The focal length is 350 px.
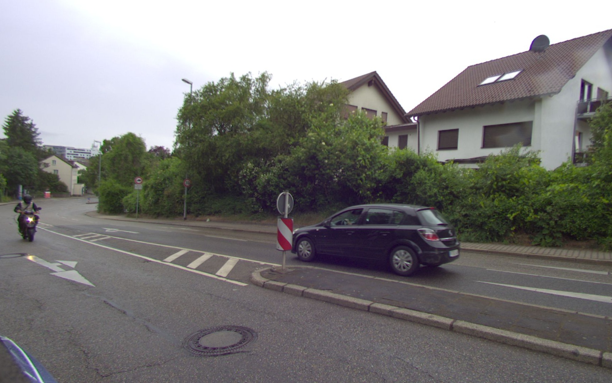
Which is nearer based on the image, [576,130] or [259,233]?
[259,233]

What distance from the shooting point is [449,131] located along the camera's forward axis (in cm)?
2417

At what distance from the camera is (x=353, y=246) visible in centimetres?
761

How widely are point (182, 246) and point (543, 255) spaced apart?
1101 centimetres

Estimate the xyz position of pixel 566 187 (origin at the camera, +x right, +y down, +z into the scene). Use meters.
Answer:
(8.39, -0.13, 11.20)

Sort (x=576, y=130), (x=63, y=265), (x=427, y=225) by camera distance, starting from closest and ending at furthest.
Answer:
1. (x=427, y=225)
2. (x=63, y=265)
3. (x=576, y=130)

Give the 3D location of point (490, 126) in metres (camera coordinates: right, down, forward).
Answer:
(11.40, -3.87, 21.60)

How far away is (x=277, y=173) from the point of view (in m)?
19.2

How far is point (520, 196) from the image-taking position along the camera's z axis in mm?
12392

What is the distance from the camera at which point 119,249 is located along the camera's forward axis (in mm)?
11091

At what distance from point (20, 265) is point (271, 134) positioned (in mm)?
14034

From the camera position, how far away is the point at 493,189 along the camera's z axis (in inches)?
525

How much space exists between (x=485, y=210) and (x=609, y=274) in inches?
150

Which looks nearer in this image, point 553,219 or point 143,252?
point 143,252

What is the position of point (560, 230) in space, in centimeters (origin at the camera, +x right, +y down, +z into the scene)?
(812, 123, 1112)

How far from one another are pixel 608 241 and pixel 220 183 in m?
21.3

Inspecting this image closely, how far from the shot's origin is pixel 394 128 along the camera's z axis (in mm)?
29663

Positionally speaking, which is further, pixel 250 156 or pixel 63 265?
pixel 250 156

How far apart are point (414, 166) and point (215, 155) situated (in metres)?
12.6

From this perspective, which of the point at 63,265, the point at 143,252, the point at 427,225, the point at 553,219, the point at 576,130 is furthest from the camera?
the point at 576,130

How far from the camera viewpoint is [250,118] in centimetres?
2247

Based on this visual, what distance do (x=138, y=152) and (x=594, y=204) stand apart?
4954cm

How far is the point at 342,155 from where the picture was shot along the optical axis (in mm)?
16307
